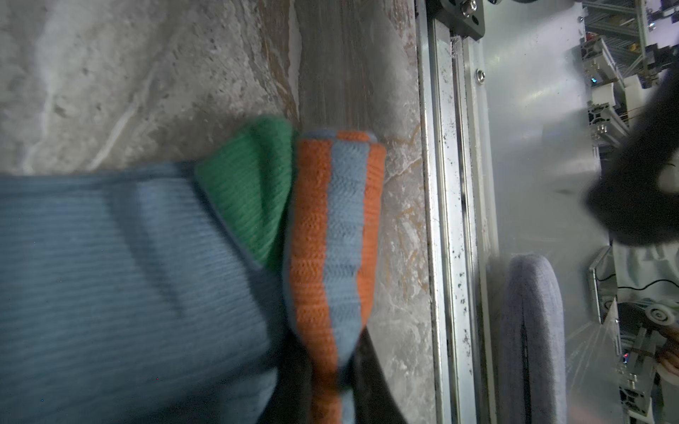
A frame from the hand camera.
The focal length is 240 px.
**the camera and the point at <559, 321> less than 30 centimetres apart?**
yes

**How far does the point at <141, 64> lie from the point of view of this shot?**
about 7.6 centimetres

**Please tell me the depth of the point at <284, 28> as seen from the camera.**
about 10.6 centimetres

